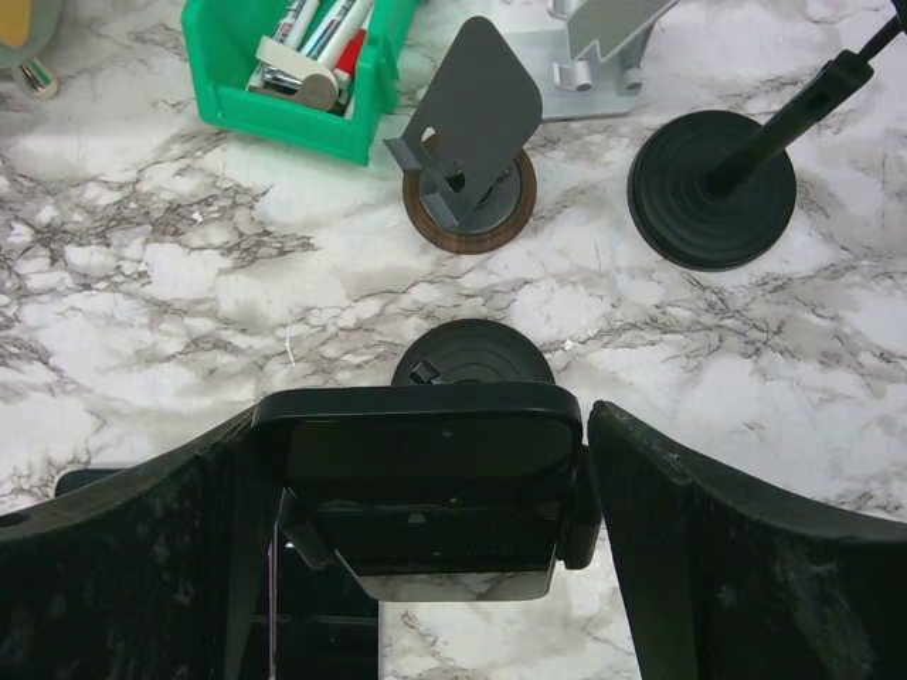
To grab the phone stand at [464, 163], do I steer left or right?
right
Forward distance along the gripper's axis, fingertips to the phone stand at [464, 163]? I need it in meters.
0.200
